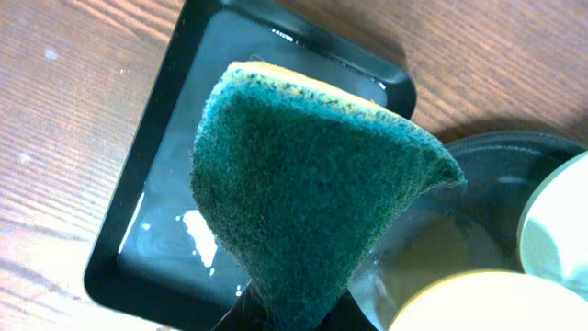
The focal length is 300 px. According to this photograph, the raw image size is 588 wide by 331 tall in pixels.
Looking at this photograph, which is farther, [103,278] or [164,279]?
[164,279]

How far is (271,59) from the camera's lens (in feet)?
0.836

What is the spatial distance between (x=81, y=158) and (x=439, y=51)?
33.3 cm

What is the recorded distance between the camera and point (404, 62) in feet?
0.884

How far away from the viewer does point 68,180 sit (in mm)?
259

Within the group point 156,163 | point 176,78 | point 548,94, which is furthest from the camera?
point 548,94

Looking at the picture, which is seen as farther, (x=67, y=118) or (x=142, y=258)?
(x=142, y=258)

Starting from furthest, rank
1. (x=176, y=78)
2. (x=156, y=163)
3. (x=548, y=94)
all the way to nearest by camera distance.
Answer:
(x=548, y=94), (x=156, y=163), (x=176, y=78)

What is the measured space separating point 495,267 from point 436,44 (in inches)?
9.20

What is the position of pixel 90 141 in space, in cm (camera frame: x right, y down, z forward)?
(-17.7, -2.1, 25.5)

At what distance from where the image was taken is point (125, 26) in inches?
9.51

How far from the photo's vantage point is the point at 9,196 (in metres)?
0.256

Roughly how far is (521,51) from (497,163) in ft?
0.352

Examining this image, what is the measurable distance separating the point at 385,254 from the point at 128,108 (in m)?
0.272

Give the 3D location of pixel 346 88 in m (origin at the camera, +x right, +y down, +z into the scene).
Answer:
(0.045, -0.069, 0.265)

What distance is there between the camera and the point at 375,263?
29.5 cm

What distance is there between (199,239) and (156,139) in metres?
0.099

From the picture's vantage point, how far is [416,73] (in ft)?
0.893

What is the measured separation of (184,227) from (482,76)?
1.025 ft

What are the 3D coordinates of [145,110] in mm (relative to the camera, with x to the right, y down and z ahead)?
(-108, -40, 213)

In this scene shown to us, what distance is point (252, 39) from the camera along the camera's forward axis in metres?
0.250

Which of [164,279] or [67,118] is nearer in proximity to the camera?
[67,118]

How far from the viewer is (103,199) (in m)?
0.264
